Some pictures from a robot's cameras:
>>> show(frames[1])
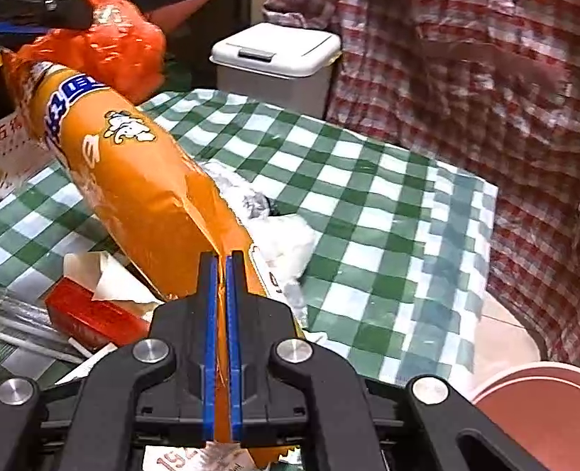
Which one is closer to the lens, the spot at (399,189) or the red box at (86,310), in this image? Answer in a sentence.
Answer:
The red box at (86,310) sits closer.
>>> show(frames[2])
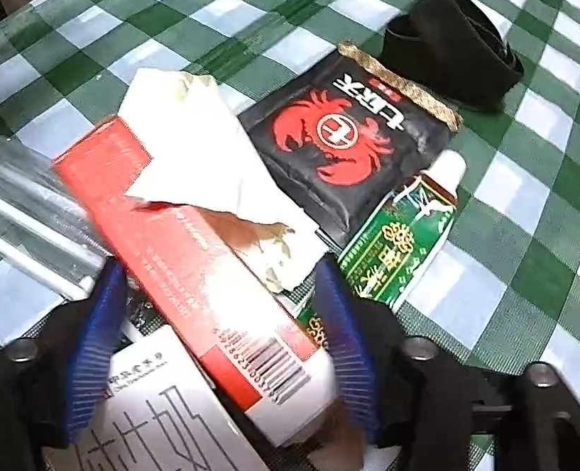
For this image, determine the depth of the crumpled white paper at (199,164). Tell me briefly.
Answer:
Looks like 12.2 cm.
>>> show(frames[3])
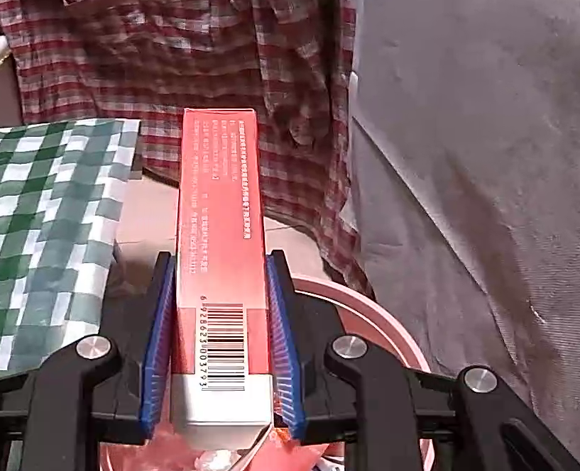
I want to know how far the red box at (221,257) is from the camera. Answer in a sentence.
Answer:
I'd estimate 11.6 cm.
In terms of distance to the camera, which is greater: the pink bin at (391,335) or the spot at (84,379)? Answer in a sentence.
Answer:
The pink bin at (391,335) is farther.
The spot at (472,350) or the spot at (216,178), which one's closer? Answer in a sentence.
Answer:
The spot at (216,178) is the nearer one.
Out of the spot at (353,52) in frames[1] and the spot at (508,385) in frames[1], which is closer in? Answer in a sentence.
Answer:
I'd say the spot at (508,385) in frames[1].
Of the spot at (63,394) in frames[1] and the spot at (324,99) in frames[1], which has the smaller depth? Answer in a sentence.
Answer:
Pretty sure it's the spot at (63,394) in frames[1].
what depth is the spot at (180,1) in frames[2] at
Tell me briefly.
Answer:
Roughly 22.0 cm from the viewpoint.
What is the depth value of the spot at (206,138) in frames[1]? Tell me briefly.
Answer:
51.8 cm from the camera.
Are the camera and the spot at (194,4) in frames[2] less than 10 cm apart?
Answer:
no
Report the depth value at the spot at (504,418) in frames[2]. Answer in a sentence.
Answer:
I'd say 7.9 cm.
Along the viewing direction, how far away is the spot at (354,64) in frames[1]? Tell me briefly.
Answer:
Depth: 81.9 cm.
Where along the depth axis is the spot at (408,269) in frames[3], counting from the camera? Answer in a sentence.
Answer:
It's 36.8 cm away.
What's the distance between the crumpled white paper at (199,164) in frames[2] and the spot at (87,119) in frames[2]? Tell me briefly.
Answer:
Estimated: 9.1 cm.
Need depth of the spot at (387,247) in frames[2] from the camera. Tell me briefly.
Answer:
Somewhere near 15.4 cm.
